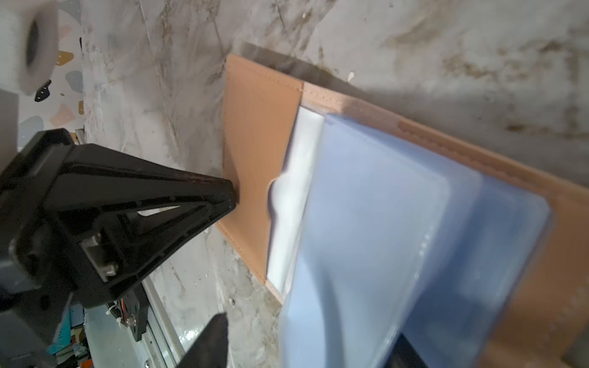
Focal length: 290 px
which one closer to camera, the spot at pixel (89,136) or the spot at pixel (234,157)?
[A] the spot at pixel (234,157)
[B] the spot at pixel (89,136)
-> [A]
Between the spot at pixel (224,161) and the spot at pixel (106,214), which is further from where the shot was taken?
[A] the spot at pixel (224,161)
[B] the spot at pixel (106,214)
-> [A]
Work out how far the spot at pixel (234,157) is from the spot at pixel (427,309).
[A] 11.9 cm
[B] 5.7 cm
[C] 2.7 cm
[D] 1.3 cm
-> [A]
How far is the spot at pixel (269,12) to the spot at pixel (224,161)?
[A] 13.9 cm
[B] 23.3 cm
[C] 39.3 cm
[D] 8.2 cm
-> [D]
